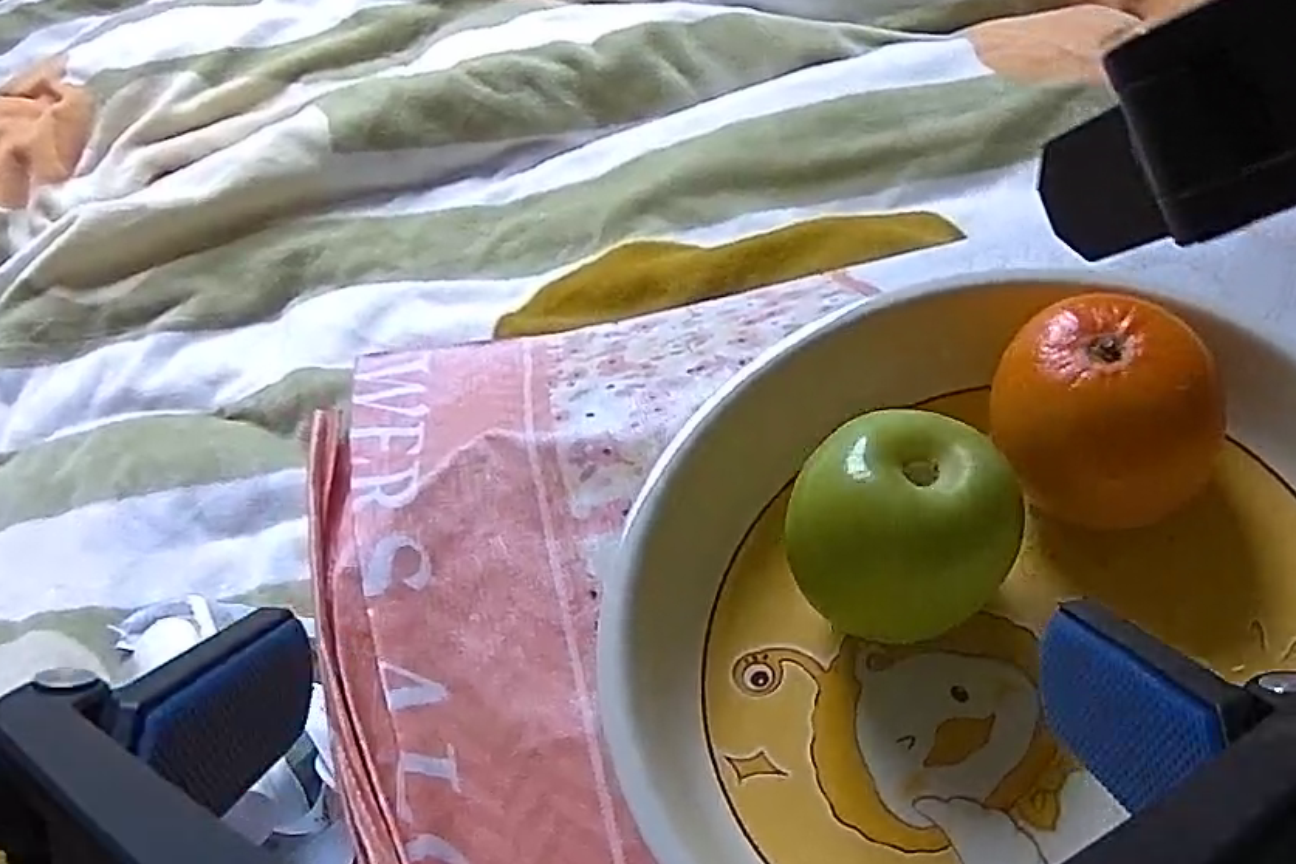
If a scanner read the photo column by column starting from the right, which would it reach first: the orange at (1109,395) or the green apple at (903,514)?
=> The orange
If a tape measure were stretched from the orange at (1109,395) to the green apple, which way would it unroll in the image, right or left?
=> Left
